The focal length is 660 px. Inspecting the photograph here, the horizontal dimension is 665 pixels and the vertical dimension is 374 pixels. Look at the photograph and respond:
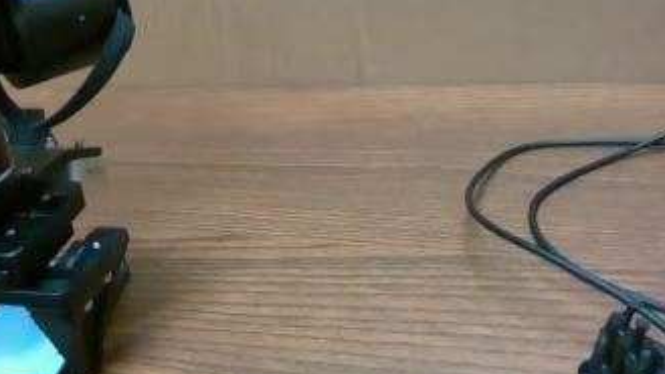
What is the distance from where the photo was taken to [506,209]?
17.74 inches

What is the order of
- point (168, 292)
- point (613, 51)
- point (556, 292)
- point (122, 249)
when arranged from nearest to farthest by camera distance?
point (122, 249) → point (556, 292) → point (168, 292) → point (613, 51)

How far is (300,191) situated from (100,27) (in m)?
0.229

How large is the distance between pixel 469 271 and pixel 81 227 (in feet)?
0.930

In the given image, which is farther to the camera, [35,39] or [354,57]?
[354,57]

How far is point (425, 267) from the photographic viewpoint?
16.08 inches

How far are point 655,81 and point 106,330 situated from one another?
19.31 inches

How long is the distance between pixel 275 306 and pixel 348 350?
2.21 inches

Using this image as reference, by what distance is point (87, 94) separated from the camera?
32.5 centimetres

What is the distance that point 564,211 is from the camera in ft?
1.448

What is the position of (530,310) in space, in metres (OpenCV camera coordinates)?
(0.104, 0.064, 0.369)

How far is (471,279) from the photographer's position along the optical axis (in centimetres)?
39.6

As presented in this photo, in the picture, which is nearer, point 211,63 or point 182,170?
point 182,170

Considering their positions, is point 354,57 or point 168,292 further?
point 354,57

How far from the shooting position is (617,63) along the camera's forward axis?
584 millimetres

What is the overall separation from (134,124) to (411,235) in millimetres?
333

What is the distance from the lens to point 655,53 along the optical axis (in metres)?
0.572

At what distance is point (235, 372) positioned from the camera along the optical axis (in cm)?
35.2

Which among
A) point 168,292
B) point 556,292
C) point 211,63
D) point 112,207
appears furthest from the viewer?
point 211,63

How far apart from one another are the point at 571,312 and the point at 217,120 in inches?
14.74

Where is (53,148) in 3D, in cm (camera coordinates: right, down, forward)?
(-16.3, -2.2, 36.8)

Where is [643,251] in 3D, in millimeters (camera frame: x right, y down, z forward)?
(177, 36, 399)

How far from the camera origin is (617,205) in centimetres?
44.0
